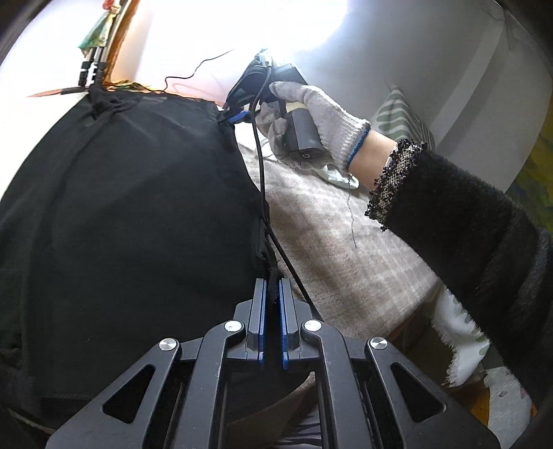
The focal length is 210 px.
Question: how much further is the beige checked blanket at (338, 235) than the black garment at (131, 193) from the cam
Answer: 11.9 cm.

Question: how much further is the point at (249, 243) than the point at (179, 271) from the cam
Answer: 4.8 cm.

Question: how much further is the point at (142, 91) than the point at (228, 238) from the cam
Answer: 19.3 cm.

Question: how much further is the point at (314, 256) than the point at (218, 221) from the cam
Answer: 3.6 cm.

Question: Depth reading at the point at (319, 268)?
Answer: 21.1 cm.

